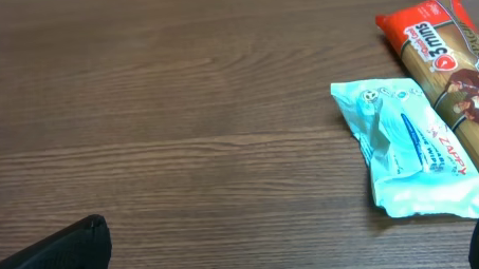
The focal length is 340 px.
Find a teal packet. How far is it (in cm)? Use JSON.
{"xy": [426, 179], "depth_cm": 23.4}
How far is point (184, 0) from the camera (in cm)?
51.6
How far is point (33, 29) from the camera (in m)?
0.500
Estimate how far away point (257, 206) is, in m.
0.258
